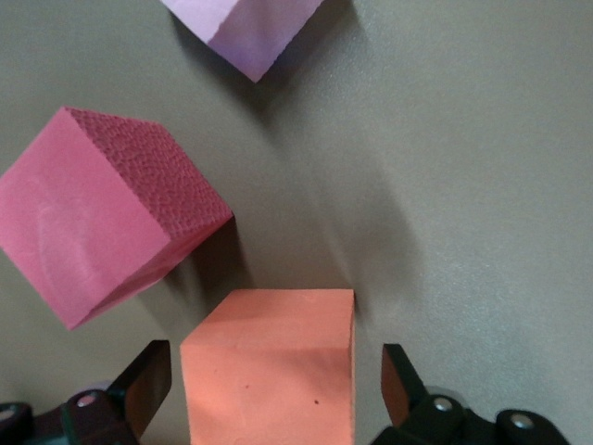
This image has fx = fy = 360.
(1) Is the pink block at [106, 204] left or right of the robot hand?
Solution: left
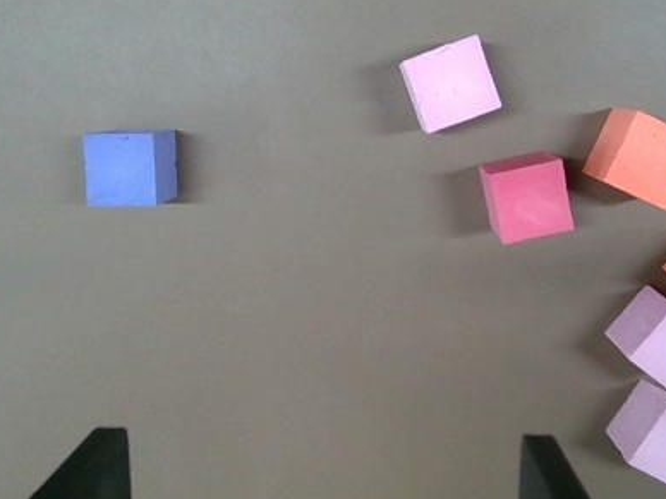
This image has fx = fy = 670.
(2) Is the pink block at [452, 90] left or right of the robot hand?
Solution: right
